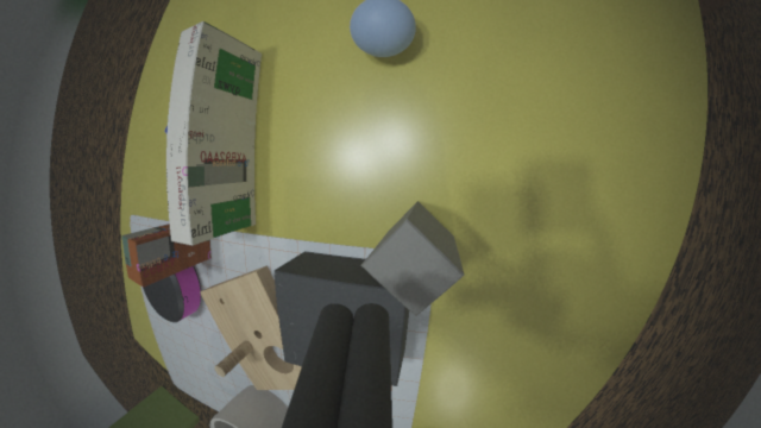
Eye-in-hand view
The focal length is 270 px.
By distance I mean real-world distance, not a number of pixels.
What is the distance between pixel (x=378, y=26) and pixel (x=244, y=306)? ~234 millimeters
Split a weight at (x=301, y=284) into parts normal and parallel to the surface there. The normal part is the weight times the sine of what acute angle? ~90 deg
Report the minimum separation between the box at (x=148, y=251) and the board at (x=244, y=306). ~25 millimeters
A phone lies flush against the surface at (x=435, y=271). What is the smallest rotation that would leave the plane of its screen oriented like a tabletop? ~0 deg
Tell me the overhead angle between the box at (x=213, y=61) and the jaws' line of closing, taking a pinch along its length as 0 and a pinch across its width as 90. ~86 deg
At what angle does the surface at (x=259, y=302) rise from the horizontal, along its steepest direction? ~0 deg
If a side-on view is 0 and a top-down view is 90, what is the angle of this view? ~76 deg
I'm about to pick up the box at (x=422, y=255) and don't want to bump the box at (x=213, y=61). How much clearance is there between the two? ~112 millimeters
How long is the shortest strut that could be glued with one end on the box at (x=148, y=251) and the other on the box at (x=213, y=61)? ~33 millimeters
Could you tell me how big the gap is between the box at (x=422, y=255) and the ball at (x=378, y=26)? ~97 millimeters
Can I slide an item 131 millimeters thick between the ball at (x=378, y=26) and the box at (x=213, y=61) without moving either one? no
